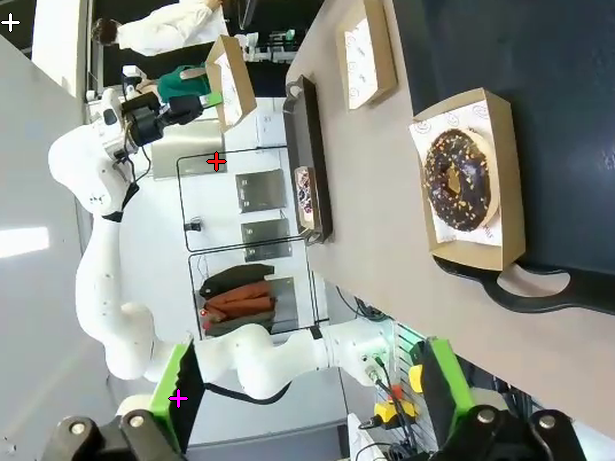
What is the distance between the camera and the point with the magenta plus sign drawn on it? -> 0.11 m
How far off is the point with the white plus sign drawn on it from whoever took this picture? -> 3.30 m
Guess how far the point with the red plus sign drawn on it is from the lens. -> 4.56 m
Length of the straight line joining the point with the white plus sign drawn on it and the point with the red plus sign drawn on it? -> 2.96 m
